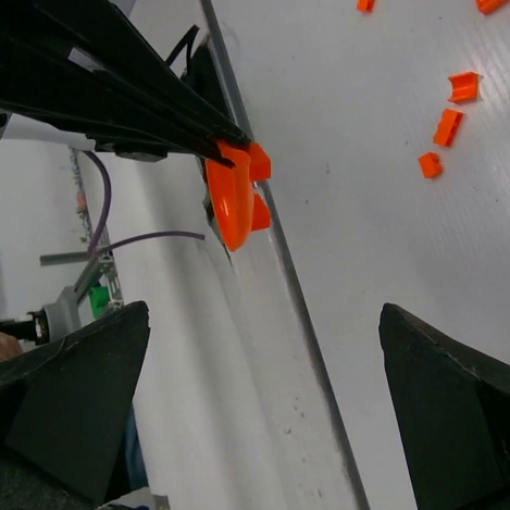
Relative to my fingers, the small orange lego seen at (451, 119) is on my right.
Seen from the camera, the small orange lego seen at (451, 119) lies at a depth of 28.5 centimetres.
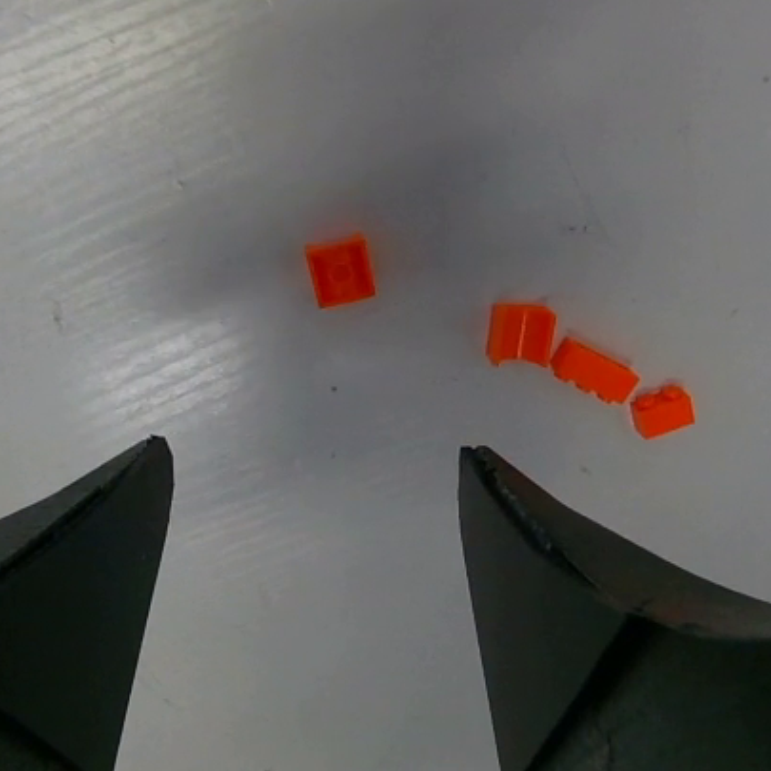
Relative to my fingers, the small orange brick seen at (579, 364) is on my right.
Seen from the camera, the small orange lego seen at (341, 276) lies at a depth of 19.9 centimetres.
